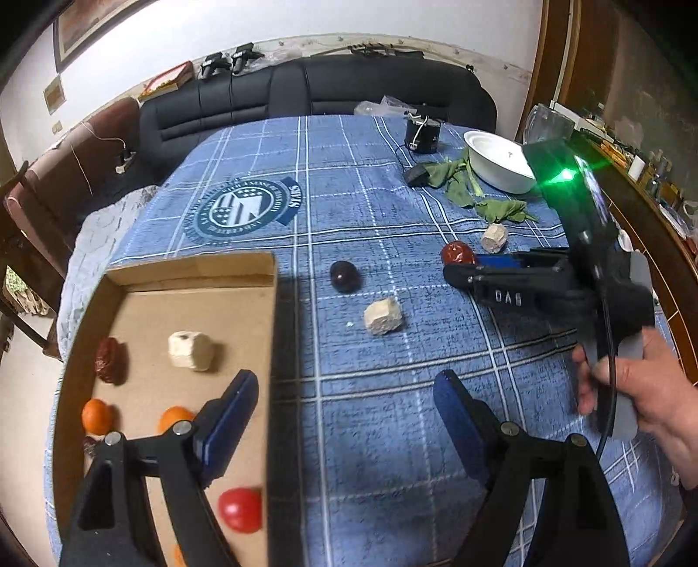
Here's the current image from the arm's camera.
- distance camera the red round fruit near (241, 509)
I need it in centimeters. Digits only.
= 10.8
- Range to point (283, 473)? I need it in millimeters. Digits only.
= 144
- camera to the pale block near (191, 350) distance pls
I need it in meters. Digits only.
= 0.159
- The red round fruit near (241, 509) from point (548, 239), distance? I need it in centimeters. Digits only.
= 41.6
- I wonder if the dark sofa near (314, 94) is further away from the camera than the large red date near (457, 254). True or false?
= True.
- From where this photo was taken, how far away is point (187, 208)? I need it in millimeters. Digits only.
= 299
